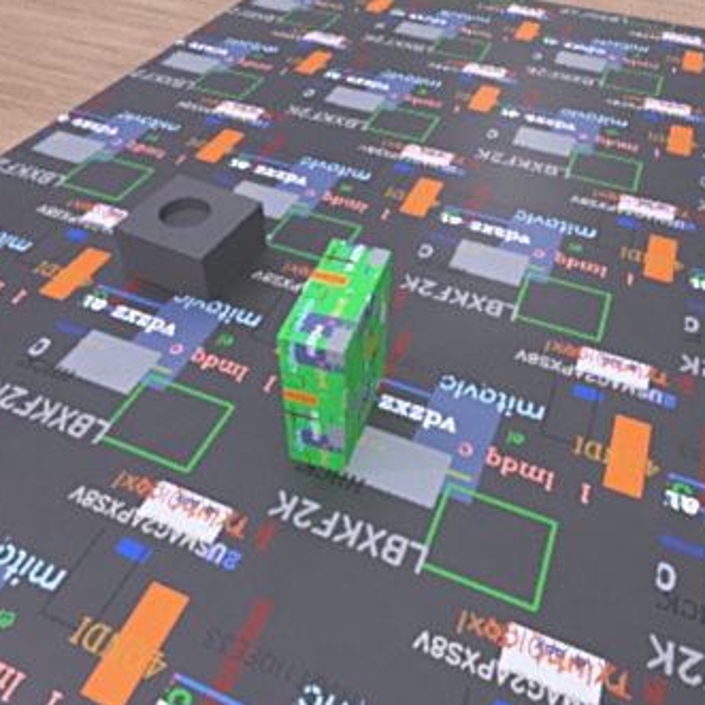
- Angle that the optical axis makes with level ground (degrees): 47
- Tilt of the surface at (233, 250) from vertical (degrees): 0
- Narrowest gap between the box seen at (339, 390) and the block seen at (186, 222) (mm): 117
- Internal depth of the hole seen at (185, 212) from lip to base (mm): 12
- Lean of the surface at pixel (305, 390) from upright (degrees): 0
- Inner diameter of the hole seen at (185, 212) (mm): 42
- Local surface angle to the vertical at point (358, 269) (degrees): 90
